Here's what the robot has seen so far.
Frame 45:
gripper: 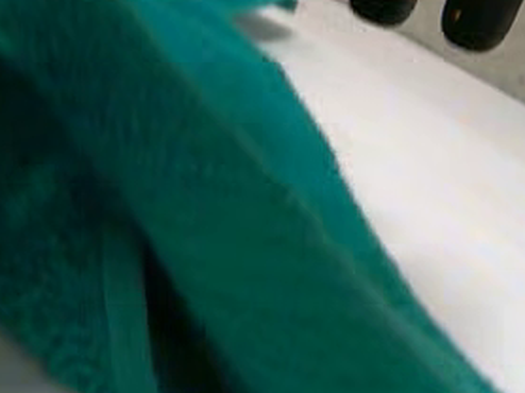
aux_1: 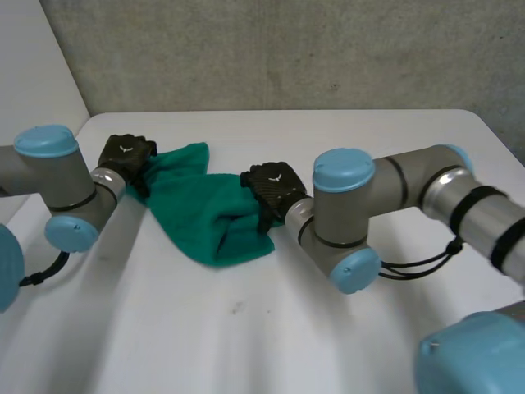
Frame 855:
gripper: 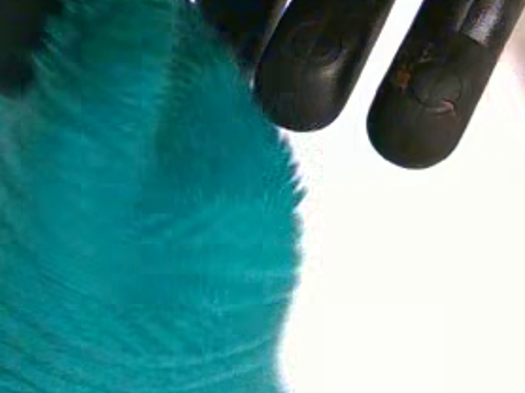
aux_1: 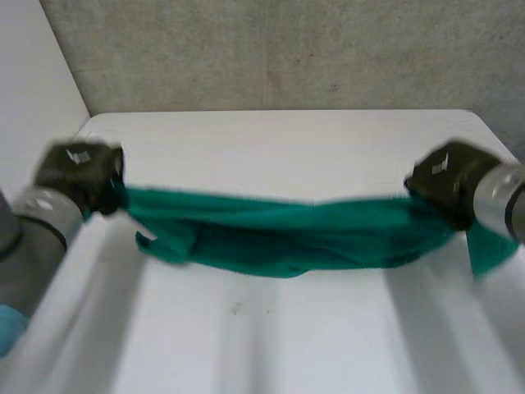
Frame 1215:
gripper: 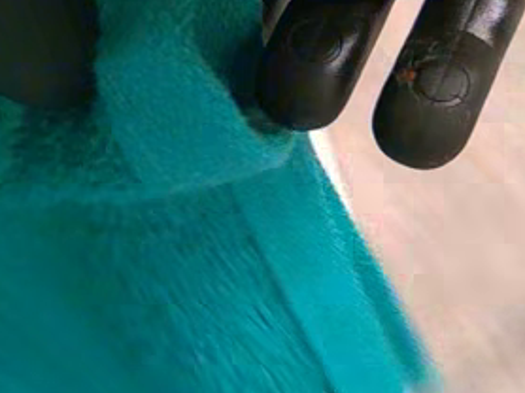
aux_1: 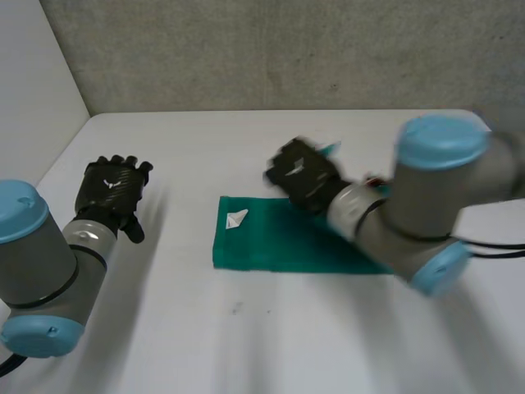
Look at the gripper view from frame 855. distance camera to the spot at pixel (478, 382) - 21.0 inches
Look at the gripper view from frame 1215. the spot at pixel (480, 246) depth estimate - 24.5 inches
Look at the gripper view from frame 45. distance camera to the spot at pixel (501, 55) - 23.0 inches
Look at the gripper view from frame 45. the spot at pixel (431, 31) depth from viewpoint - 24.2 inches
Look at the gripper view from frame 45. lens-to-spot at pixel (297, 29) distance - 20.1 inches
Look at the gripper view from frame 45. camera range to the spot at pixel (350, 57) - 19.3 inches
